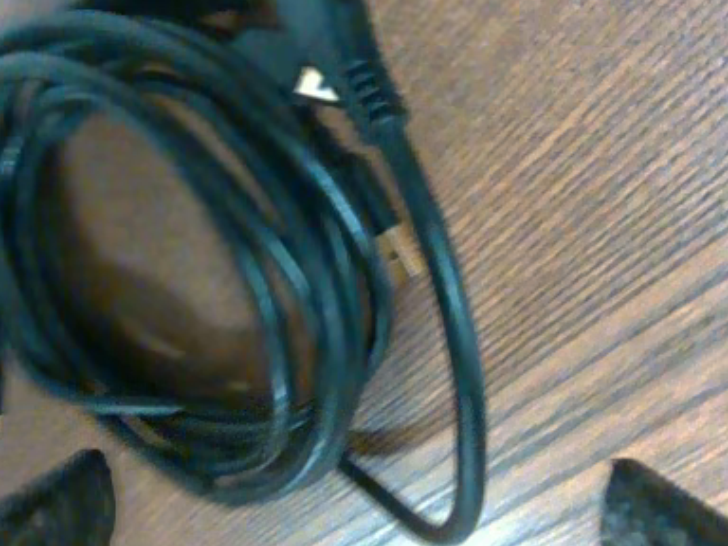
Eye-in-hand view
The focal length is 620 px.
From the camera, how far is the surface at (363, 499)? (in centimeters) 18.0 cm
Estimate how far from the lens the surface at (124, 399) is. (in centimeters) 18.0 cm
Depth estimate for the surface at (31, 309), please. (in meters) 0.185 m
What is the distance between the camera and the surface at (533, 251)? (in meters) 0.143 m
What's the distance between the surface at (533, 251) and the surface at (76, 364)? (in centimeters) 14.0 cm
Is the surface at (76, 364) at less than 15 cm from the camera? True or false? false
